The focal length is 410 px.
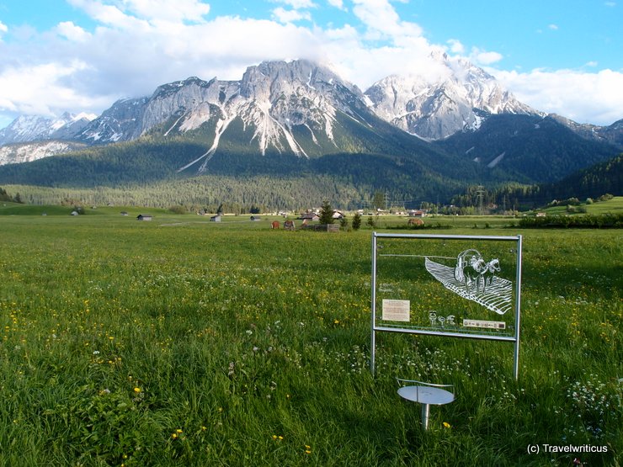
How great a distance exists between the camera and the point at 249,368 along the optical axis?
21.5 feet

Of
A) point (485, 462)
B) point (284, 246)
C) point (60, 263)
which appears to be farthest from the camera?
point (284, 246)

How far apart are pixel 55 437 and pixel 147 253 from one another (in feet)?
94.0

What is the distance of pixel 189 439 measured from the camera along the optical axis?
5.10m

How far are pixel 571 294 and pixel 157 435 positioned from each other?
563 inches

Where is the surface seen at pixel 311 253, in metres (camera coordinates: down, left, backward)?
(1.57, 0.03, -32.22)

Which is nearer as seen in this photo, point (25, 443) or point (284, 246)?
point (25, 443)

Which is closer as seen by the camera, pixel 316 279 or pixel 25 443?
pixel 25 443

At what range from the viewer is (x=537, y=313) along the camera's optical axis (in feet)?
34.3

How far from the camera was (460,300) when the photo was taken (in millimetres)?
6441

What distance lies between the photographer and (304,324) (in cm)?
957

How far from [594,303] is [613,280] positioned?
614cm

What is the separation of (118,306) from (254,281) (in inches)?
237

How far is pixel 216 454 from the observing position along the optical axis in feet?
15.9

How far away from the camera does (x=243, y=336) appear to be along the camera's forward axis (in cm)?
852

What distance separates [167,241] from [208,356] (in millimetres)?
44582

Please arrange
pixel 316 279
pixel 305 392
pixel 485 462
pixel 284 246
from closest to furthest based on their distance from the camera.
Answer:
pixel 485 462
pixel 305 392
pixel 316 279
pixel 284 246

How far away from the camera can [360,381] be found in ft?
21.2

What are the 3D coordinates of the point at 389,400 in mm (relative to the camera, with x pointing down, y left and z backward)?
(2392, -1112, -5922)

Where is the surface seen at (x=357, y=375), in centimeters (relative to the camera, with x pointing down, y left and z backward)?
(226, -73, -659)

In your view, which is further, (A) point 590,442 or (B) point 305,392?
(B) point 305,392

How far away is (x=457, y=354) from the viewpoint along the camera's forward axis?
24.2ft

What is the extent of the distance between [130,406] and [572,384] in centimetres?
627
